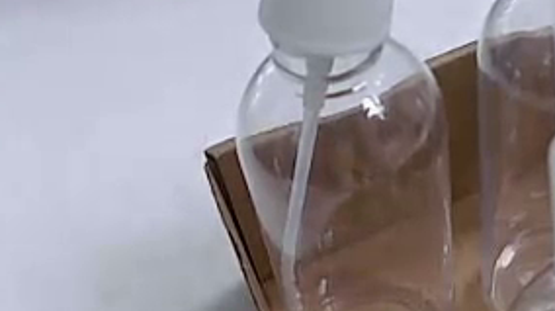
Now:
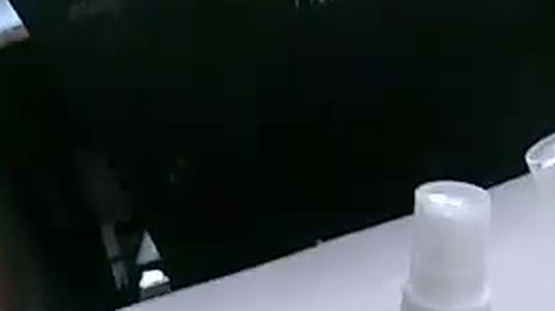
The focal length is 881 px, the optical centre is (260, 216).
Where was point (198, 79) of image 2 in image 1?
out of view
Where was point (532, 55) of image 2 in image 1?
out of view
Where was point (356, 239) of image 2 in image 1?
out of view
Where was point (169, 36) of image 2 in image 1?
out of view
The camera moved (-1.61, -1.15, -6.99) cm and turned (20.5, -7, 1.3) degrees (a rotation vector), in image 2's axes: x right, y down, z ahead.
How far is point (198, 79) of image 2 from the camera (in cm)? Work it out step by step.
Match in image 1: out of view, so can't triangulate
Depth ~ 56.7 cm
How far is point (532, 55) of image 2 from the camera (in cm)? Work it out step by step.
Match in image 1: out of view, so can't triangulate
Depth ~ 55.4 cm
